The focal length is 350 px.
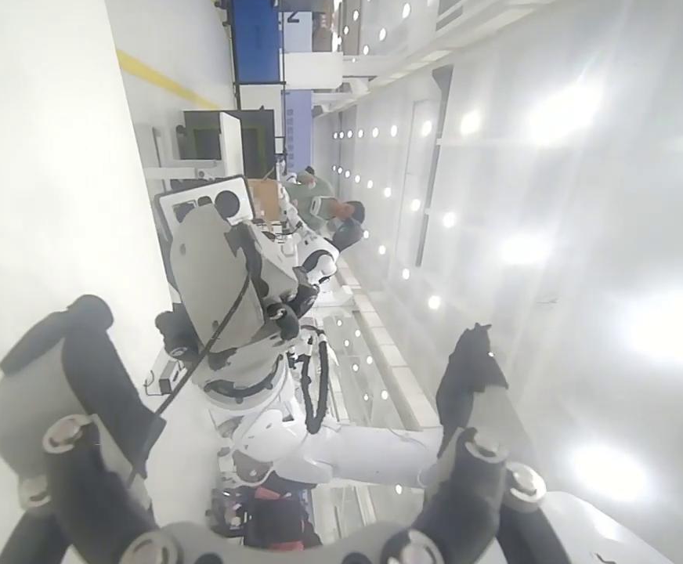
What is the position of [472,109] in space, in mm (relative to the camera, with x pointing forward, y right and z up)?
(5793, 1811, 2430)

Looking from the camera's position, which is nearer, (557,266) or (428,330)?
(557,266)

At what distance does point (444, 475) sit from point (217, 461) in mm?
4465

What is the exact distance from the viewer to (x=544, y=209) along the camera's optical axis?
478.3cm

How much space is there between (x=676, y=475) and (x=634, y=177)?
9.441 ft

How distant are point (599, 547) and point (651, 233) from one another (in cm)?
447.8

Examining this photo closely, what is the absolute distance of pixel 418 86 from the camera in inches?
260.87

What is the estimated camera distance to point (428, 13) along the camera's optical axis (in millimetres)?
5963

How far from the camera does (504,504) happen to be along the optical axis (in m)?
0.080

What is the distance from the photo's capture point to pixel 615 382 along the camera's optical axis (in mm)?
4043

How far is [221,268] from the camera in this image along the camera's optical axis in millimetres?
137

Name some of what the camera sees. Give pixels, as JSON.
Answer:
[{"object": "zip tie", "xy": [193, 366]}]

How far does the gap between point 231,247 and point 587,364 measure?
16.609 ft

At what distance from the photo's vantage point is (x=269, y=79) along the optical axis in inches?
228.84

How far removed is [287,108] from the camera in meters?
6.147

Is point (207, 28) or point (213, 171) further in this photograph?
point (207, 28)

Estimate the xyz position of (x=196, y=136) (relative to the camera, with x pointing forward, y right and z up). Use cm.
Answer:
(294.4, -125.0, 119.0)

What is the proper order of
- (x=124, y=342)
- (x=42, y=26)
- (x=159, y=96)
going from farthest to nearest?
(x=159, y=96), (x=124, y=342), (x=42, y=26)
